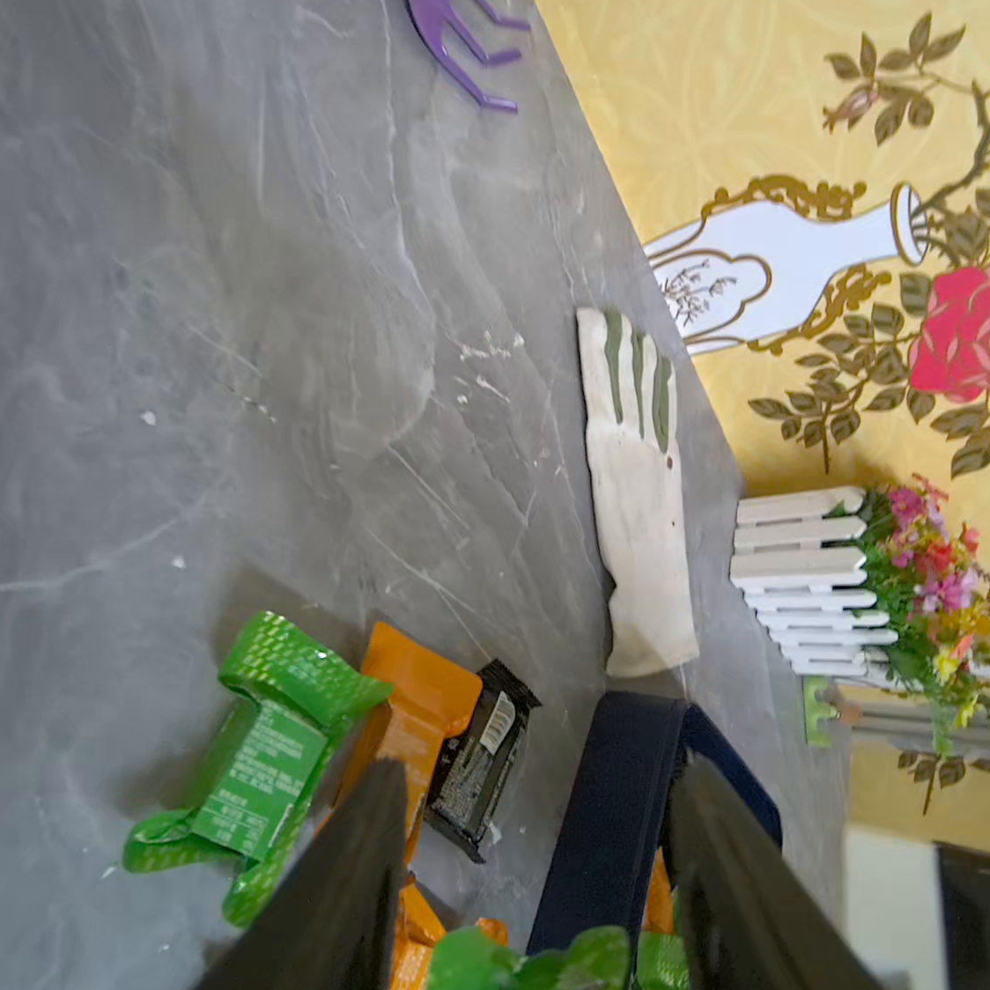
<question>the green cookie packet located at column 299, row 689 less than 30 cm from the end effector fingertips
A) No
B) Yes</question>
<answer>B)</answer>
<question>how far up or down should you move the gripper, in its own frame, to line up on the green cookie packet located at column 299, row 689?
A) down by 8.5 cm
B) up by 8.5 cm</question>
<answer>A)</answer>
